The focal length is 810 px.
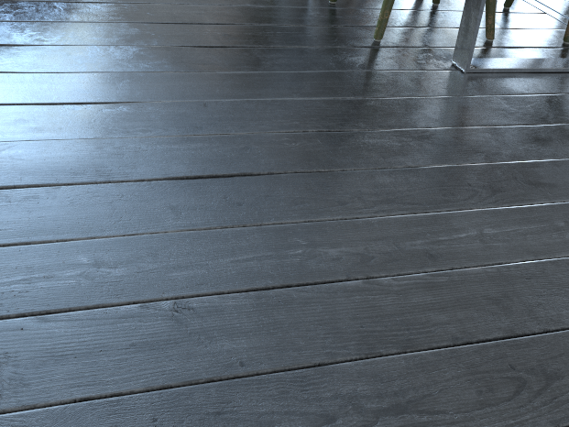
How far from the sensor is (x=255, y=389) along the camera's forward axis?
109 centimetres

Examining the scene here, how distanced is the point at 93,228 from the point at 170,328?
0.91 ft

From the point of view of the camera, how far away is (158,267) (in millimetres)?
1286

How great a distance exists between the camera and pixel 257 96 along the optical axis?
1894 mm

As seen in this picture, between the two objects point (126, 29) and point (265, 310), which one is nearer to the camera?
point (265, 310)

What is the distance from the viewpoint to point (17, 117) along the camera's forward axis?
1.65 m

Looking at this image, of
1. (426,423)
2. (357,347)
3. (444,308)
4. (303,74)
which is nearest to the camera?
(426,423)

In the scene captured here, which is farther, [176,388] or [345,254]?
[345,254]

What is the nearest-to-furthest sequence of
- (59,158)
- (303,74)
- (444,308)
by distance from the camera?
(444,308), (59,158), (303,74)

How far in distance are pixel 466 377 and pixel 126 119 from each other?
0.91 metres

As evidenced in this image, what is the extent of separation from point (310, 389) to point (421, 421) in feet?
0.49

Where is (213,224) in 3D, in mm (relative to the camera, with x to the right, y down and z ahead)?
(-122, 16, 1405)

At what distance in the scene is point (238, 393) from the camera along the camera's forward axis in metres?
1.08

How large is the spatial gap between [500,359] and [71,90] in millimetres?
1106

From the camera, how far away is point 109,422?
1014 mm

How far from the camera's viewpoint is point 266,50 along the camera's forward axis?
2170mm

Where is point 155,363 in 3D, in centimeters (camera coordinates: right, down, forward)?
(-17, 19, 111)

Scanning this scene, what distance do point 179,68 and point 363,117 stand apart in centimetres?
48

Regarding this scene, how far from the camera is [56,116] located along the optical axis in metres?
1.68

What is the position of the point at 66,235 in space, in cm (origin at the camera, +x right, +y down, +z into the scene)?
(-35, 3, 133)

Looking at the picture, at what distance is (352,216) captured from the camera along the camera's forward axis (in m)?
1.48

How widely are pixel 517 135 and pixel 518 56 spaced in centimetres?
60
